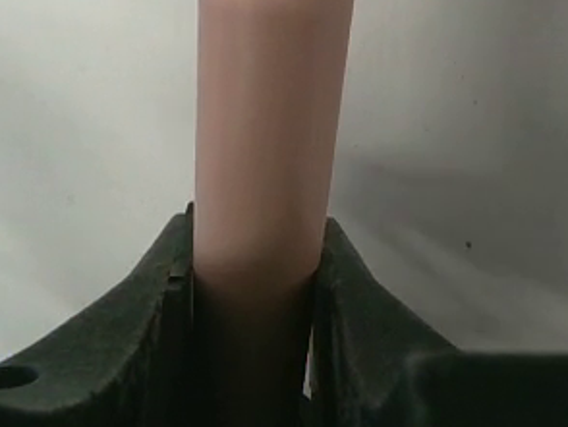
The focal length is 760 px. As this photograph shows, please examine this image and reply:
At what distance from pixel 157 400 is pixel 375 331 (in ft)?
0.089

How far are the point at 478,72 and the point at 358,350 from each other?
0.229 ft

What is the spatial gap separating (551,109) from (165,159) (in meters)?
0.109

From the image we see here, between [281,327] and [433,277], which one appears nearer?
[281,327]

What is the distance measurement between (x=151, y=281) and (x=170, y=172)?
100 millimetres

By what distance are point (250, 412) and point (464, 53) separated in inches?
2.82

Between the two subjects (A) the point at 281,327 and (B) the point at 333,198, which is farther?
(B) the point at 333,198

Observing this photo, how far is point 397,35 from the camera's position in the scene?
0.142 m

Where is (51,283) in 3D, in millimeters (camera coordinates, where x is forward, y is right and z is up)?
(285, -86, -25)

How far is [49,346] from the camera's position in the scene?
0.088m

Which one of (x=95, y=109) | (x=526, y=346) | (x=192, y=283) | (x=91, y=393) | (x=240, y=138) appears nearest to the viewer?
(x=91, y=393)

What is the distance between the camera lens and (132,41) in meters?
0.192

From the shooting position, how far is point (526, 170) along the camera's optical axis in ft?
0.453

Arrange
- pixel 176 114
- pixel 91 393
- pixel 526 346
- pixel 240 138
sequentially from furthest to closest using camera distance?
pixel 176 114
pixel 526 346
pixel 240 138
pixel 91 393

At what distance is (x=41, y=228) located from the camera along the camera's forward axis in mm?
271

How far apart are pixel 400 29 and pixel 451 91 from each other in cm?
1.5

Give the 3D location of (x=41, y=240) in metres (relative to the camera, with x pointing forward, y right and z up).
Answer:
(0.275, -0.087, -0.009)

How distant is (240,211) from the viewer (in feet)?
0.337

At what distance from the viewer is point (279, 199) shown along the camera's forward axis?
102mm

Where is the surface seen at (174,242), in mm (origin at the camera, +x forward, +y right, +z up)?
(128, -18, -5)

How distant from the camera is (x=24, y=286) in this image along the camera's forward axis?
0.302 metres

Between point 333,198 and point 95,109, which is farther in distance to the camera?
point 95,109

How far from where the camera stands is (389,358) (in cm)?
8.2
